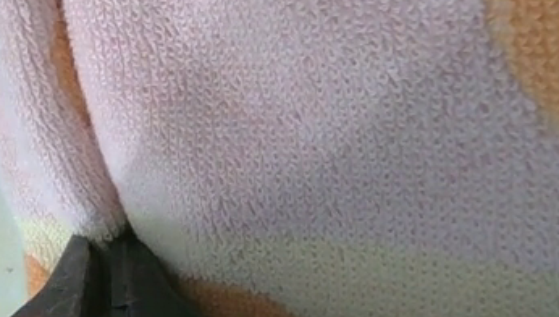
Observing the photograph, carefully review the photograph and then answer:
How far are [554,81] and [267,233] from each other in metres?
0.047

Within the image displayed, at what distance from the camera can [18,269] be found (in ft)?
0.610

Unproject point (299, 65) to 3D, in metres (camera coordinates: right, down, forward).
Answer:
(0.002, -0.013, 0.100)

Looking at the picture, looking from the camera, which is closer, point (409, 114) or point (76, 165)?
point (409, 114)

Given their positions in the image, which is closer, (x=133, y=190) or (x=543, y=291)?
(x=543, y=291)

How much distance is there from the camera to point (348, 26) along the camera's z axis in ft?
0.309

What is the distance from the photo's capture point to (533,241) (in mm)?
91

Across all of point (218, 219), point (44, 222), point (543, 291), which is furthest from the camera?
point (44, 222)

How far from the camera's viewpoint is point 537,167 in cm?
8.8

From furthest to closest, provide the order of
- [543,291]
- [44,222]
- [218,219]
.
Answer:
1. [44,222]
2. [218,219]
3. [543,291]

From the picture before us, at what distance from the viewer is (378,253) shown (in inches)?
4.07

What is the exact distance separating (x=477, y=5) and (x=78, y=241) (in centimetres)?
8.1

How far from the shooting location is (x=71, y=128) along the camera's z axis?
0.410 ft

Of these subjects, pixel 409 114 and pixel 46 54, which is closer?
pixel 409 114

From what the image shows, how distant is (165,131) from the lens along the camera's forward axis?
11.6cm

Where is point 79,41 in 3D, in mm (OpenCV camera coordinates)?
(-35, -21, 119)

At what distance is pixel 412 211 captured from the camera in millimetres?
98

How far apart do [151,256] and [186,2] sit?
0.150 feet

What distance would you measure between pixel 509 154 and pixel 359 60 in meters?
0.021

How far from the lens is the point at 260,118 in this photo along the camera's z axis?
0.348 feet

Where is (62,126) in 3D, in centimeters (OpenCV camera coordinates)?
(-4.0, -0.6, 12.5)

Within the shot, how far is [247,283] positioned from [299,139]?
29mm
